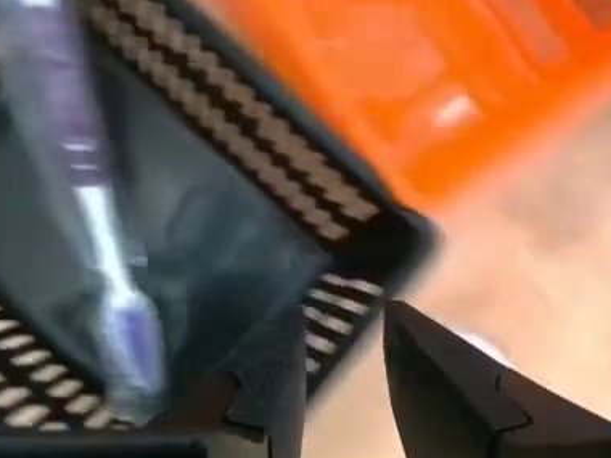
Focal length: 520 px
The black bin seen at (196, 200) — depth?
It's 179 mm away.

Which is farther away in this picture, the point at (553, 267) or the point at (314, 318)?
The point at (553, 267) lies farther out.

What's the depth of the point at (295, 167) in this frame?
Roughly 154 mm.

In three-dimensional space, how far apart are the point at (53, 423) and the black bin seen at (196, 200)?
That's roughly 81 mm.

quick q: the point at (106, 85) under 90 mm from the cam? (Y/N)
N

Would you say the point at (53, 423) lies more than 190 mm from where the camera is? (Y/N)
N

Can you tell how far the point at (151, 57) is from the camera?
It's roughly 160 mm from the lens.

